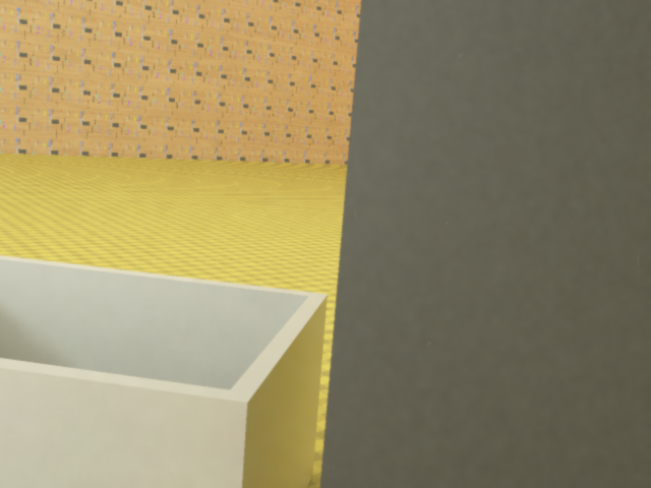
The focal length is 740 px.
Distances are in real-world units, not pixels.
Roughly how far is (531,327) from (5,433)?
314 mm

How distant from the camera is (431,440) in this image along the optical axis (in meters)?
0.302

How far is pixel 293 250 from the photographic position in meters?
1.755

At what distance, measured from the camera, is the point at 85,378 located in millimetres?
418

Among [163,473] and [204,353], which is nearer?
[163,473]

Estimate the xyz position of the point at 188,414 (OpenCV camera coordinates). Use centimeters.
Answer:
(-7.5, 9.4, 40.9)

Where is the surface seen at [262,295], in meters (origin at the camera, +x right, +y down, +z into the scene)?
(-0.055, 0.045, 0.651)

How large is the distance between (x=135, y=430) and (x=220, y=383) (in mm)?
256

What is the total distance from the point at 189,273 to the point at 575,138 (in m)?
1.229

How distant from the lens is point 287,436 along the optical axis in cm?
53.4

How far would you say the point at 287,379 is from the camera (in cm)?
51.0

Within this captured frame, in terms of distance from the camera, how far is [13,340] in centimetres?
70.0

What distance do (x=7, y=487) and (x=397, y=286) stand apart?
0.924 feet

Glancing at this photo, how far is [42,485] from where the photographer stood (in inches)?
17.03

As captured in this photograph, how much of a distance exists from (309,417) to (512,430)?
1.198ft

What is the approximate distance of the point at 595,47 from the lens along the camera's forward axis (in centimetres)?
25.2

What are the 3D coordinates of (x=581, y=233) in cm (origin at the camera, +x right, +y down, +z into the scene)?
(9.0, -0.4, 26.1)

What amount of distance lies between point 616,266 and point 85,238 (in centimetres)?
158.3

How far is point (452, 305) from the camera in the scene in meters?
0.291
